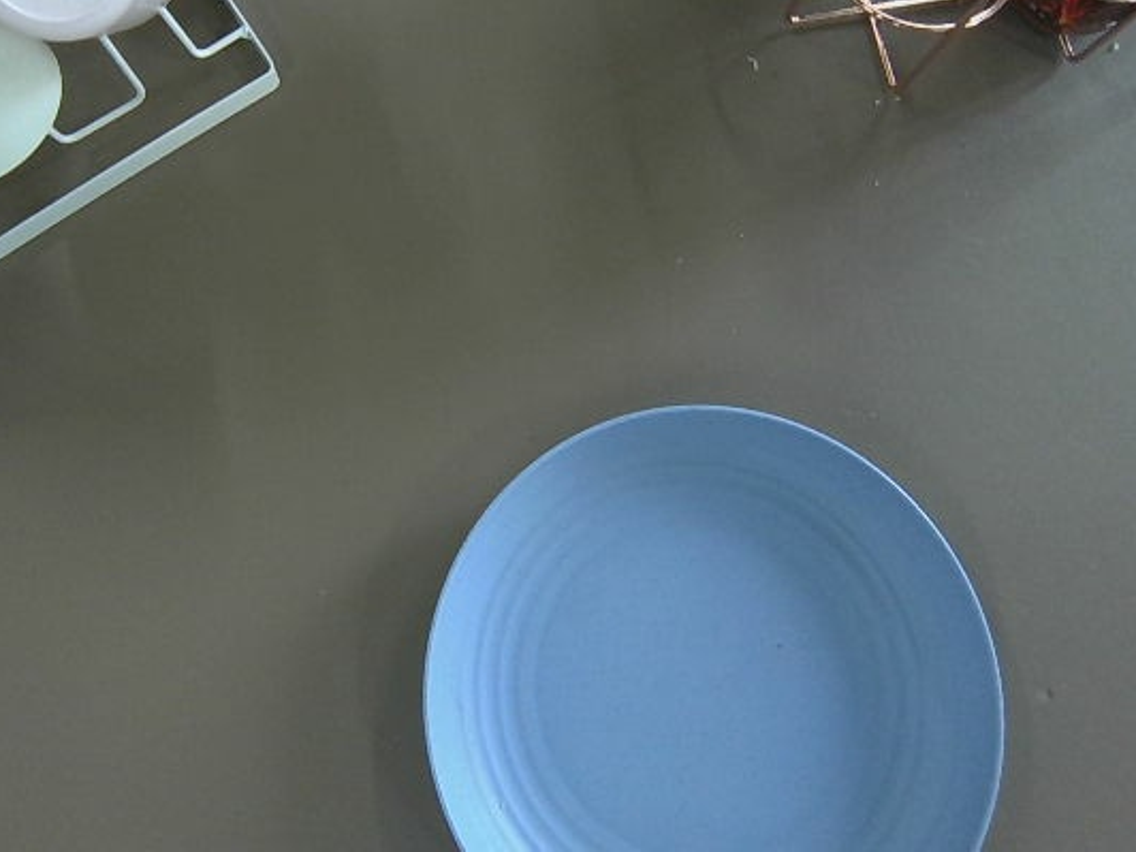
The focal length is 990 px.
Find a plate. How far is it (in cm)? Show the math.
Position in the image: (714, 641)
Edges: (432, 628), (991, 628)
Size in the image = 991 - 432 = 559 px
Actual size ~ 22.4 cm
Depth = focal length * actual size / size in the image = 990 * 22.4 / 559 = 39.7 cm
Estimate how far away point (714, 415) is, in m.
0.41
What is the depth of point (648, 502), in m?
0.42
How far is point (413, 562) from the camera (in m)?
0.42
